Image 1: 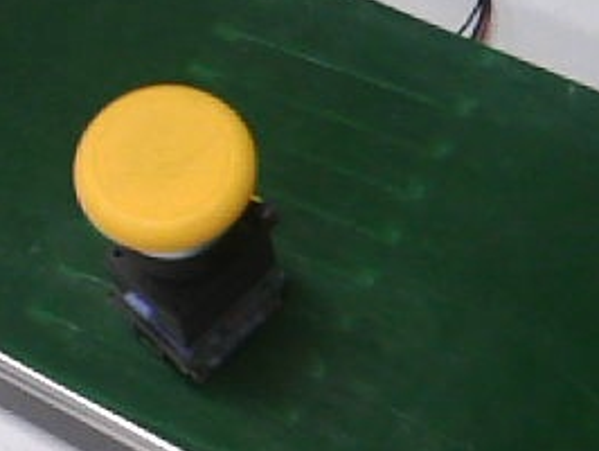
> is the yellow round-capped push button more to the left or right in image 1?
left
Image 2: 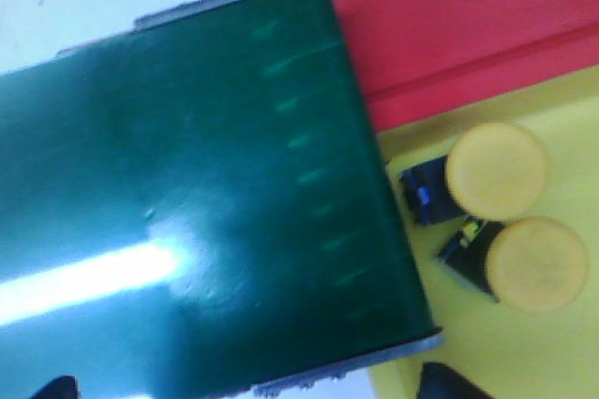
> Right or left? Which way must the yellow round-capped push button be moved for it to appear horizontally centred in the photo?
left
